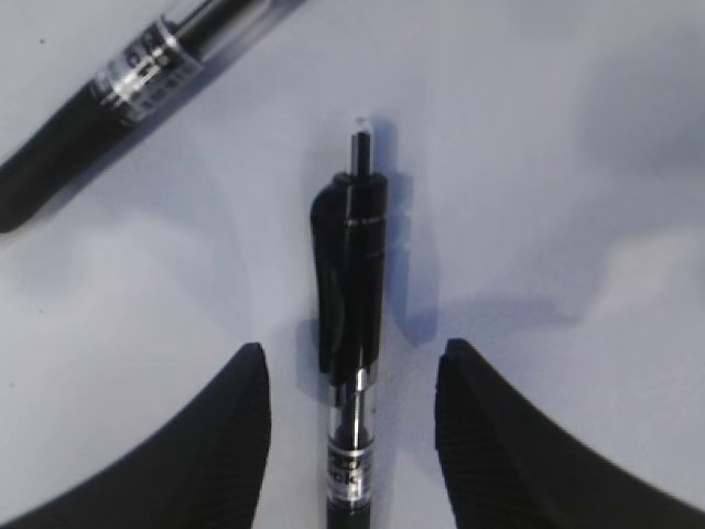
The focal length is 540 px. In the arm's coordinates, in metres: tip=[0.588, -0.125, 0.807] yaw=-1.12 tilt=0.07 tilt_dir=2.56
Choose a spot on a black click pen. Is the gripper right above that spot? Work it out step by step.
Black click pen: at (172, 50)
Going straight down, the gripper lands at: (349, 357)
Error right in the image: about -0.032 m
Error up in the image: about 0.064 m
Image right, in the arm's axes = (cos(yaw), sin(yaw)) = (cos(-1.12), sin(-1.12)) = (0.436, -0.900)
Image up, in the arm's axes = (-sin(yaw), cos(yaw)) = (0.900, 0.436)
Move = error right * image right + error up * image up = -0.032 * (0.436, -0.900) + 0.064 * (0.900, 0.436) = (0.044, 0.057) m
New position = tip + move = (0.588, -0.125) + (0.044, 0.057) = (0.632, -0.068) m
Length of the move = sqrt(0.044^2 + 0.057^2) = 0.072 m
Lined up (within 0.02 m)? 0.072 >= 0.02, so no
